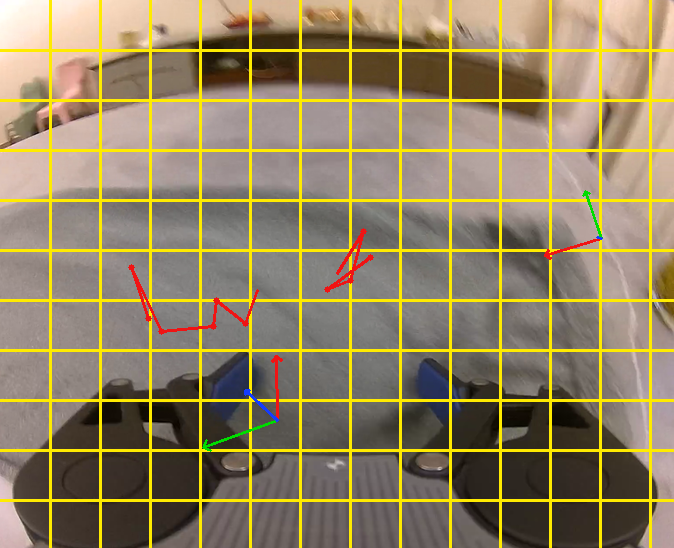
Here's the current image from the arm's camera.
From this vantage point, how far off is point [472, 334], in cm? It's 15.4 cm away.
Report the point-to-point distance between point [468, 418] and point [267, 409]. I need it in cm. approx 8.8 cm
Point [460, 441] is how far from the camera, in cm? Roughly 6.2 cm.
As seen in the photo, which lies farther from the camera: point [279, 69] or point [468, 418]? Point [279, 69], I'd say.
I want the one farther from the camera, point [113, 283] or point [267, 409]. I think point [113, 283].
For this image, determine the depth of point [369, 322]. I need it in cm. Roughly 15.6 cm.
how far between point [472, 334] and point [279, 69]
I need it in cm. It comes to 161.8 cm.
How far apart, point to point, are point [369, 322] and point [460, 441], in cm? Roughly 9.6 cm in a straight line.
